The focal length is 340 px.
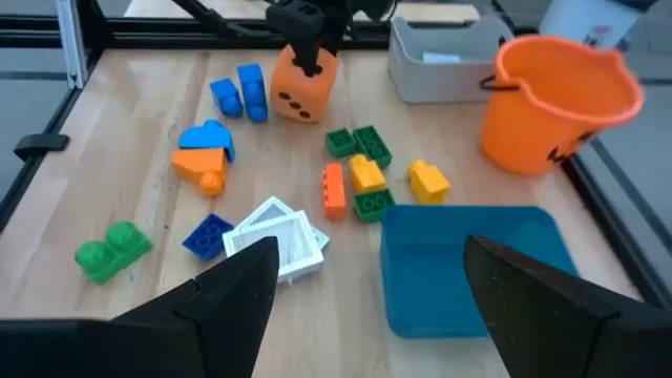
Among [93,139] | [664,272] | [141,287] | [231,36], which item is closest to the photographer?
[141,287]

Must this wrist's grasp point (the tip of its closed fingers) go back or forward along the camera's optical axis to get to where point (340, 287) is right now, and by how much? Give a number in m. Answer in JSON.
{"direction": "forward", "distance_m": 0.258}

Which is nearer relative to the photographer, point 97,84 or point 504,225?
point 504,225

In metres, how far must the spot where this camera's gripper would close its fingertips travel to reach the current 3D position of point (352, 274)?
0.277

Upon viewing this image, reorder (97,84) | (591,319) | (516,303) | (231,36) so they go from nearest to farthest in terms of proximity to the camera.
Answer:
(591,319) → (516,303) → (97,84) → (231,36)

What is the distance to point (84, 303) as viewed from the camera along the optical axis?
13.38 inches

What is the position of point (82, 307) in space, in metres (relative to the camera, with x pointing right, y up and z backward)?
(-0.257, -0.117, -0.338)

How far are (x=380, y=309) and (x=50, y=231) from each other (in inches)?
15.08

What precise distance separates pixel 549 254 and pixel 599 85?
0.248 m

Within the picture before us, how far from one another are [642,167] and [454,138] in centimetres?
179.9

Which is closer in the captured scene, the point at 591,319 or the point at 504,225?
the point at 591,319

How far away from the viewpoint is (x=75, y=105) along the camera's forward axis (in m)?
0.506

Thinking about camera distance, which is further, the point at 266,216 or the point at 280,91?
the point at 280,91

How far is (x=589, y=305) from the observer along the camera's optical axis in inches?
2.40

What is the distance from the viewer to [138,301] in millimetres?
344

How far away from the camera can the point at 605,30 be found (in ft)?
5.500

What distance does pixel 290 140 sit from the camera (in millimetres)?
490

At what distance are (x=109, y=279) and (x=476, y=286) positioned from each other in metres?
0.387

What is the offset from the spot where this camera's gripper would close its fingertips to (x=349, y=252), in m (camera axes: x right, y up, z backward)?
(0.003, -0.052, -0.283)

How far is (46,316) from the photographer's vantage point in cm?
33.1

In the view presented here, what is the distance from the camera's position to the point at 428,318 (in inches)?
13.88

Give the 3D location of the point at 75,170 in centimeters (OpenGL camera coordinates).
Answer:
(-34.1, 2.7, -43.6)

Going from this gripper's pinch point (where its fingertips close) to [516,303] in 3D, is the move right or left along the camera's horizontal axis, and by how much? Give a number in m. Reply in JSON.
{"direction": "right", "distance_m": 0.031}

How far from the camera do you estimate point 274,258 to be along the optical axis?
9.9 centimetres

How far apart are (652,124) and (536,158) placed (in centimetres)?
214.1

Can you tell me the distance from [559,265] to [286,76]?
39.3 centimetres

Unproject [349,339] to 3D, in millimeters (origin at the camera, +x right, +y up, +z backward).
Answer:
(12, -147, -335)
